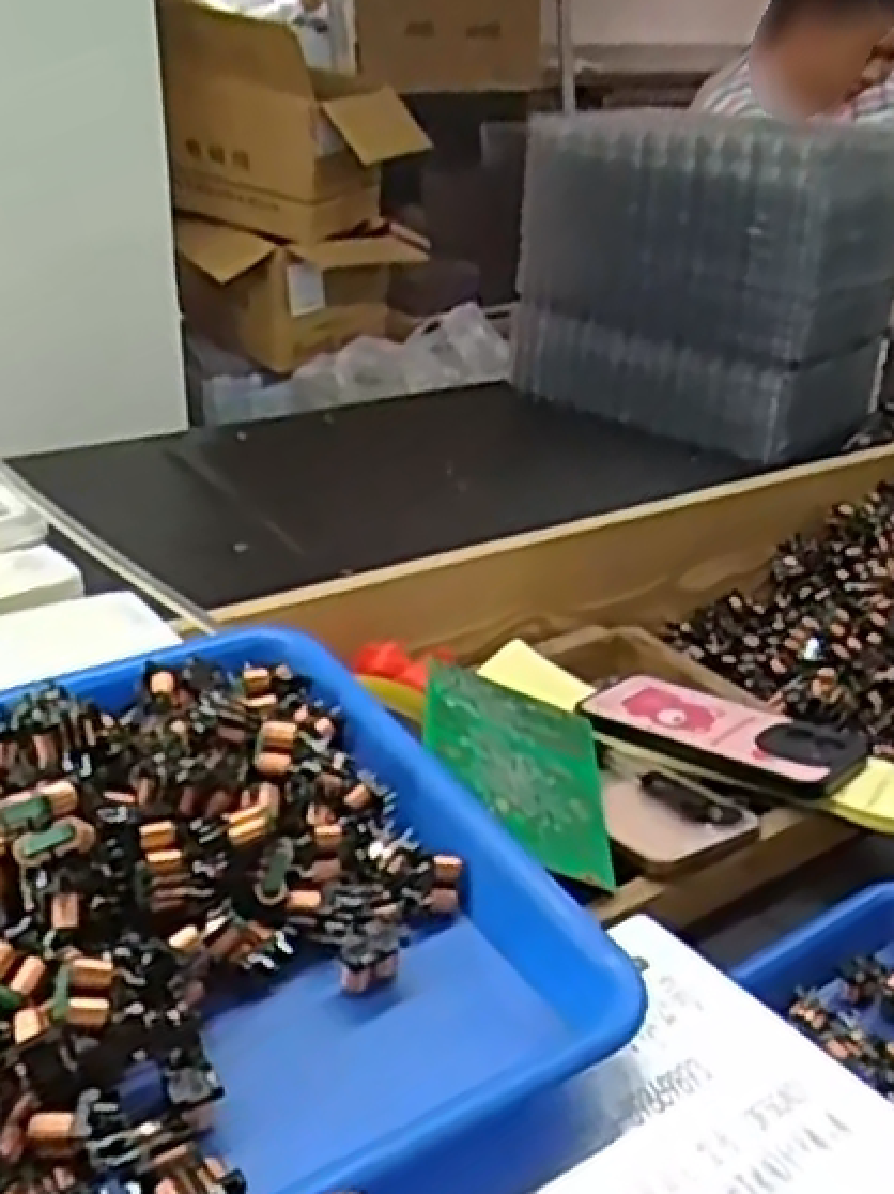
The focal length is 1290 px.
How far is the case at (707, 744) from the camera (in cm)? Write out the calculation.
Edge pixels: (584, 699), (853, 776)
Physical size ≈ 16.7 cm
Size in pixels = √((853 − 584)² + (776 − 699)²) = 280 px
Distance = focal length × physical size / size in pixels = 1290 × 16.7 / 280 = 76.9 cm
